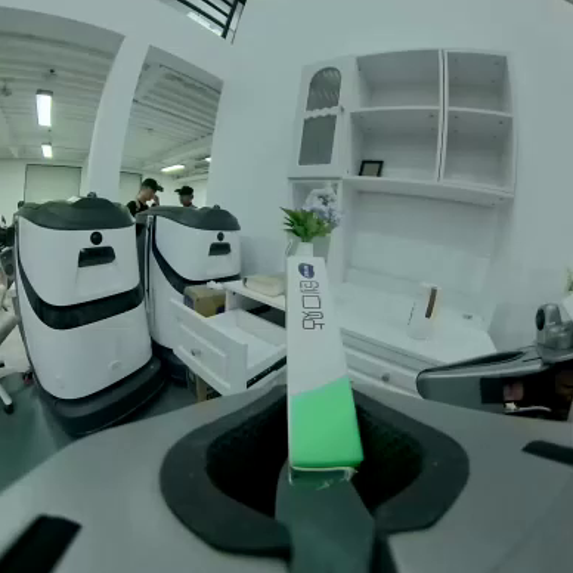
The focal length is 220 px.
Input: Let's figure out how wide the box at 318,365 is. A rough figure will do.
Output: The box at 318,365: about 3 cm.
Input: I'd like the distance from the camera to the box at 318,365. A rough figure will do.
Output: About 10 cm.
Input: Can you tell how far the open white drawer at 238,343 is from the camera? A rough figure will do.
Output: Roughly 52 cm.
